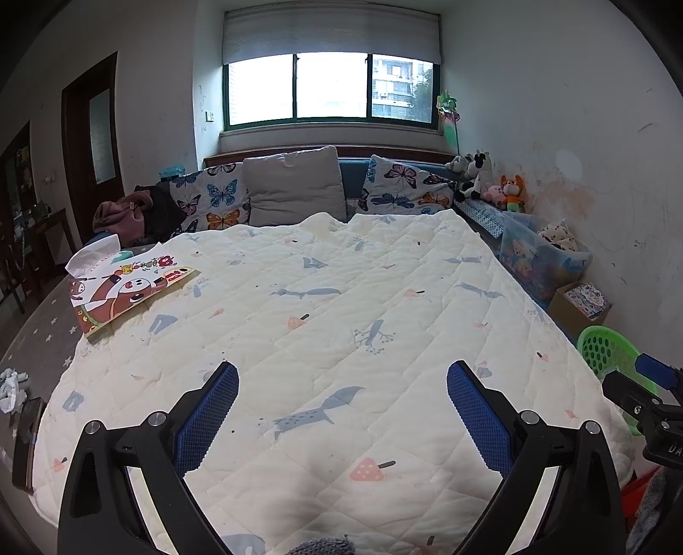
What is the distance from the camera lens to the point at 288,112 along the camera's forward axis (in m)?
1.988

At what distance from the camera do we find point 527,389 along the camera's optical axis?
23.1 centimetres

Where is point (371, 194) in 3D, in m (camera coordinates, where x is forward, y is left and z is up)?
(1.540, -0.192, 0.589)

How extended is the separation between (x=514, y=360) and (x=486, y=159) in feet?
5.213

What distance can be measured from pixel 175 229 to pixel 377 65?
222.6 cm

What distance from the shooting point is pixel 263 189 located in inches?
58.14

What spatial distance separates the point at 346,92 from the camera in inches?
75.60

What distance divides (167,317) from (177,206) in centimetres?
147.1

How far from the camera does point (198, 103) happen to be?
1.364 metres

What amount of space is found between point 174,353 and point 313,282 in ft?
0.764

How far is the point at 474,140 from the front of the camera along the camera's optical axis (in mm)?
1533

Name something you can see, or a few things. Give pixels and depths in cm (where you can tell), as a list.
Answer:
- crumpled pale wad (13,389)
- dark phone-like slab (28,444)
- picture book (128,295): 36.0 cm

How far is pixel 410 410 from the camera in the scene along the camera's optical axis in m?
0.228

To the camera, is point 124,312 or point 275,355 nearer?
point 275,355

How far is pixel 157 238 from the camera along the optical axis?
133.7 cm

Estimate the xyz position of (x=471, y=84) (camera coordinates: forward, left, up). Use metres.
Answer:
(1.360, -1.002, 1.578)

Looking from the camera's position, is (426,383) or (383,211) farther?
(383,211)

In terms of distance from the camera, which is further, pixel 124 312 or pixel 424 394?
pixel 124 312
